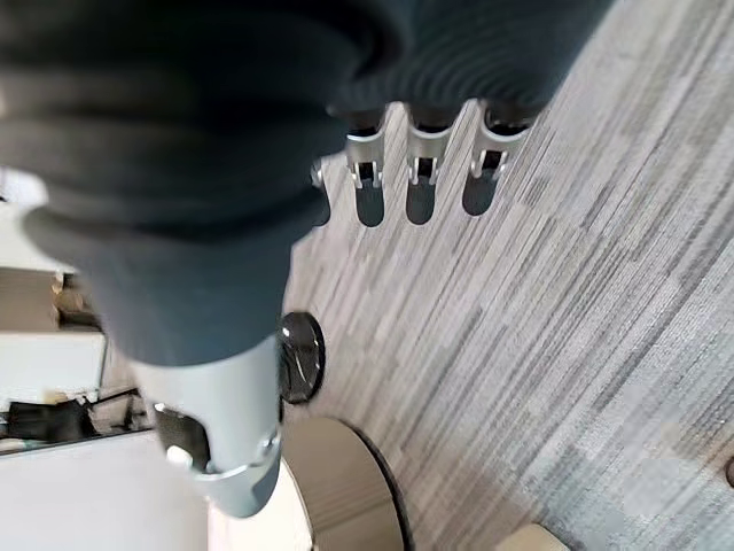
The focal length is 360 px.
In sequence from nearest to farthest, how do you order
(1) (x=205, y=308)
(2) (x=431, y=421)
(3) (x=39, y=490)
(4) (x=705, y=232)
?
(1) (x=205, y=308) → (4) (x=705, y=232) → (2) (x=431, y=421) → (3) (x=39, y=490)

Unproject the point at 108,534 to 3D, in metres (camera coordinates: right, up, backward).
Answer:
(-0.771, -0.771, -1.154)

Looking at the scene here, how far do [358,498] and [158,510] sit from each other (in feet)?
2.870

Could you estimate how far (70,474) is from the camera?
4.230 ft

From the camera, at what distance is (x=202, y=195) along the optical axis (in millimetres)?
47

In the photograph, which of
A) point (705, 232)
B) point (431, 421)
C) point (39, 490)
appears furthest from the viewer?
point (39, 490)

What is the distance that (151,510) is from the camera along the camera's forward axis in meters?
1.253

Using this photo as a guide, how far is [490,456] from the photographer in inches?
25.25

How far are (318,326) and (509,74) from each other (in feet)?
3.087

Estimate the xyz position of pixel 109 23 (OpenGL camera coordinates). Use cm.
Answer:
(-2.5, 2.8, -3.7)

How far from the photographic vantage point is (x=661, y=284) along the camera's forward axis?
1.536 feet

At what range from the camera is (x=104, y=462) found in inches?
53.83

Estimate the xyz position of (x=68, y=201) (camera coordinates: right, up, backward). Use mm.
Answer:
(-36, 12, -47)

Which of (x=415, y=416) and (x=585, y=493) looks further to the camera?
(x=415, y=416)

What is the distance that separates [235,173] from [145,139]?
11mm

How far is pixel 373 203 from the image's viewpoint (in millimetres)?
182

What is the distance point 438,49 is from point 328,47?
0.028 meters

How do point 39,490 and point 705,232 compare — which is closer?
point 705,232

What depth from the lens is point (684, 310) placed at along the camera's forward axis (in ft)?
1.480

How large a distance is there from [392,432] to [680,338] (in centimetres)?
54.2

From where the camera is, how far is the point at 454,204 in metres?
0.704

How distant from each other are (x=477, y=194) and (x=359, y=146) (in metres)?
0.066
